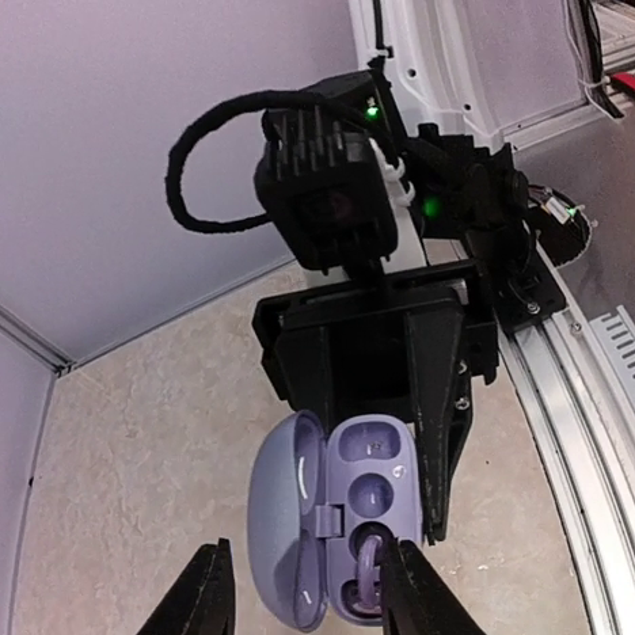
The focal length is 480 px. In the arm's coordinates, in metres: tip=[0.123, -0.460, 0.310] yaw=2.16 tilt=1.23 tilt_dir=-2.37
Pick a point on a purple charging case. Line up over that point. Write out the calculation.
Purple charging case: at (320, 494)
Where the gripper would land: (360, 583)
Error right in the image ≈ -0.007 m
Error up in the image ≈ 0.027 m
Image right, in the arm's axes = (cos(yaw), sin(yaw)) = (cos(2.16), sin(2.16)) = (-0.556, 0.831)
Image up, in the arm's axes = (-sin(yaw), cos(yaw)) = (-0.831, -0.556)
Move = error right × image right + error up × image up = -0.007 × (-0.556, 0.831) + 0.027 × (-0.831, -0.556) = (-0.019, -0.021) m
New position = tip + move = (0.123, -0.460) + (-0.019, -0.021) = (0.104, -0.481) m
Distance to move = √((-0.019)² + (-0.021)²) = 0.028 m
Lined up to begin with (within 0.02 m)? 0.028 ≥ 0.02, so no
